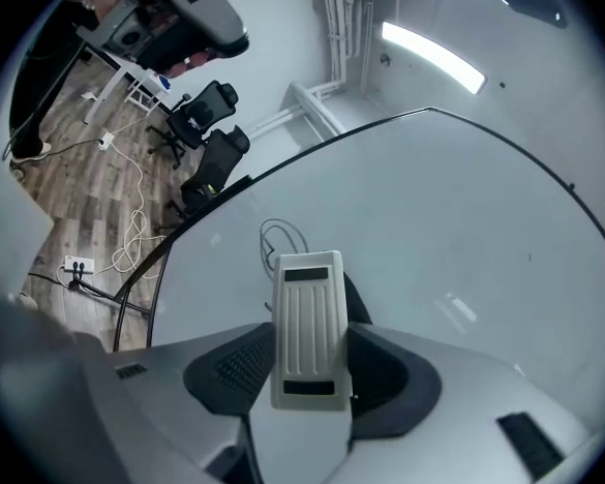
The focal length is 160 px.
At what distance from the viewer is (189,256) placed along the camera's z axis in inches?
12.49

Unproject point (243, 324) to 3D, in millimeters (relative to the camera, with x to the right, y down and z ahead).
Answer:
(-73, 100, 172)

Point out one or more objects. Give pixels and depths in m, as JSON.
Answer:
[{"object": "scribble", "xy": [277, 237], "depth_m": 0.229}, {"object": "eraser", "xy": [308, 328], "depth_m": 0.092}]

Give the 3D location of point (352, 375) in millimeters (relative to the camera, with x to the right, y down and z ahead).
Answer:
(29, 80, 73)

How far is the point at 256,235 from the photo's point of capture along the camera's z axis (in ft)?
0.827

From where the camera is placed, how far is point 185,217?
1215mm

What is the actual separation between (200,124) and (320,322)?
97.94 inches

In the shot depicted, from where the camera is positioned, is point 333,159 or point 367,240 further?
point 333,159

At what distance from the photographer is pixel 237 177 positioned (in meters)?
2.397

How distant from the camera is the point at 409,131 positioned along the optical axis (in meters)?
0.262

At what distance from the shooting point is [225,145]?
119.9 centimetres

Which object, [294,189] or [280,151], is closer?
[294,189]

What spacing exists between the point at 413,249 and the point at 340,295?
105mm

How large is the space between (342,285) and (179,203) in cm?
185.1

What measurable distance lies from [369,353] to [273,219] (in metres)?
0.230

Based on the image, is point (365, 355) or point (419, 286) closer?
point (365, 355)

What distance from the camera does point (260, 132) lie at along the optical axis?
2.314 metres

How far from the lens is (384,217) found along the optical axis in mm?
177
